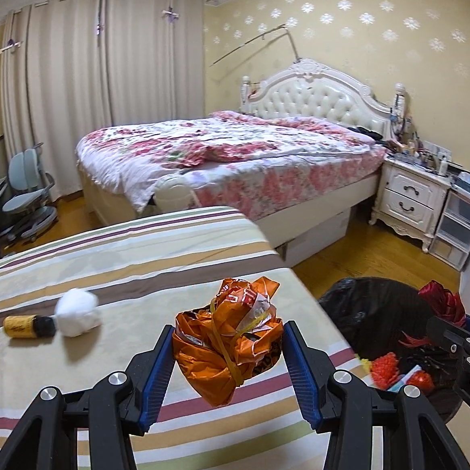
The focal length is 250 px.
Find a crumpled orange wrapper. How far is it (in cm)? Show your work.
Location: (230, 341)
Endpoints: (183, 374), (270, 303)
Apparent size = √((270 − 183)² + (374 − 303)²) = 112 px
Real size ≈ 4.9 cm
Distance from the camera = focal length × real size / apparent size = 250 × 4.9 / 112 = 10.9 cm
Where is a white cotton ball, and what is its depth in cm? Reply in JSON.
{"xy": [79, 312], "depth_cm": 18.3}
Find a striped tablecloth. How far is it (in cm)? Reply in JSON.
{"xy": [105, 272], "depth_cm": 27.8}
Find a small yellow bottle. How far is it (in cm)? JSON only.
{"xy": [24, 327], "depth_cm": 18.0}
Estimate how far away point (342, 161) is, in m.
1.04
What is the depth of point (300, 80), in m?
1.84
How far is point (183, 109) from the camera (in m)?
2.61
